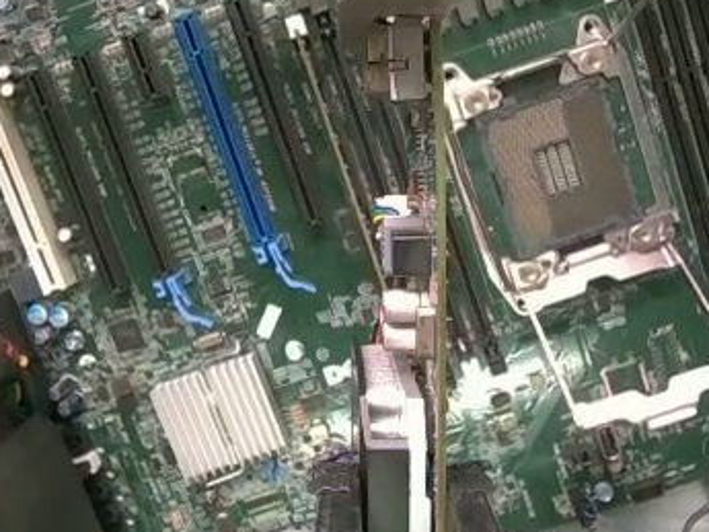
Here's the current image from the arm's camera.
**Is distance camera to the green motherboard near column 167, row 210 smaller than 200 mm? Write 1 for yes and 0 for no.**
0

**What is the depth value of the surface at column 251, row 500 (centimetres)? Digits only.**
33.6

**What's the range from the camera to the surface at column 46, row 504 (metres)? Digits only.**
0.283

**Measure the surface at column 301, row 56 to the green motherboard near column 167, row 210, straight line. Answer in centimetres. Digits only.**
7.9

